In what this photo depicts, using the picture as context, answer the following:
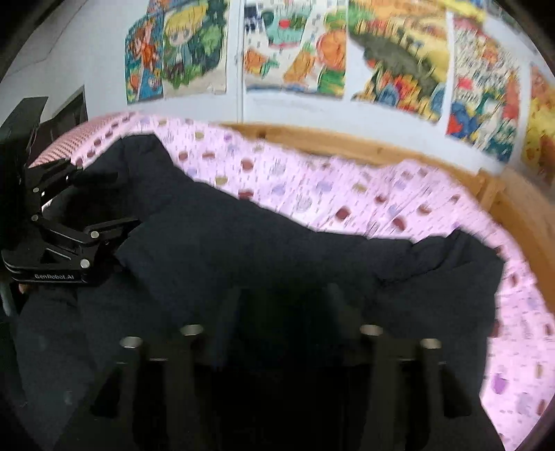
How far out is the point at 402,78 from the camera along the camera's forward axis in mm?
334

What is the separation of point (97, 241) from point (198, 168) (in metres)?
0.193

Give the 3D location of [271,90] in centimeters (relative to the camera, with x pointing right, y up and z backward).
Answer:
(-1.7, 36.9, -45.5)

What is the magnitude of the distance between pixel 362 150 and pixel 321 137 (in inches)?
3.77

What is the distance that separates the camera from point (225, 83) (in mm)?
470

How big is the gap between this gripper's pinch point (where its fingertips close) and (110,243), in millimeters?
135

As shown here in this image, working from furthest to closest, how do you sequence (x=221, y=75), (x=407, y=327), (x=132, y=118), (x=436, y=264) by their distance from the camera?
(x=221, y=75)
(x=132, y=118)
(x=436, y=264)
(x=407, y=327)

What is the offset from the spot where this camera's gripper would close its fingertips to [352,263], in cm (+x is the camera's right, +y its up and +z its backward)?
(4.9, 1.7, -1.0)

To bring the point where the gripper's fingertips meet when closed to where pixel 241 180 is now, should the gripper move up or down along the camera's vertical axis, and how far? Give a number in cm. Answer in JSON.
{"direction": "up", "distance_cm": 10.8}

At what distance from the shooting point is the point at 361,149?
0.423m

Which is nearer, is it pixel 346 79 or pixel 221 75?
pixel 346 79

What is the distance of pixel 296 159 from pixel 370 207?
0.135 metres

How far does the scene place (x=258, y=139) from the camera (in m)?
0.488

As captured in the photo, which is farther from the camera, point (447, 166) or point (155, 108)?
point (155, 108)

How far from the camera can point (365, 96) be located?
1.302 feet

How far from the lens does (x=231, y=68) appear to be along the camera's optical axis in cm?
44.0

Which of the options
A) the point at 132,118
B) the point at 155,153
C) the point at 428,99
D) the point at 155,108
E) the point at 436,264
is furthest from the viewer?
the point at 155,108

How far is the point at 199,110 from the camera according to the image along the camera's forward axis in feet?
1.777

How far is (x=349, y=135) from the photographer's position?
434mm

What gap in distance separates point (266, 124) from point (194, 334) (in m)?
0.507

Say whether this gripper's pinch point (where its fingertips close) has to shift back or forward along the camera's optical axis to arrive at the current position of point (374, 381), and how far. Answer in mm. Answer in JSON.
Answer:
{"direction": "back", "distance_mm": 82}

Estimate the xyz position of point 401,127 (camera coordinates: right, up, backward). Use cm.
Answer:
(29.9, 26.1, -40.9)

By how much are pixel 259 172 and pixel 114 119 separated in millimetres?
331

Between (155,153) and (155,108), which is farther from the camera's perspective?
(155,108)

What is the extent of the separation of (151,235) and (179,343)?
0.303 ft

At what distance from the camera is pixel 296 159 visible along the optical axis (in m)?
0.311

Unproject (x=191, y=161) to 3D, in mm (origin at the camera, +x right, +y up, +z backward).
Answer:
(-129, 110, -290)
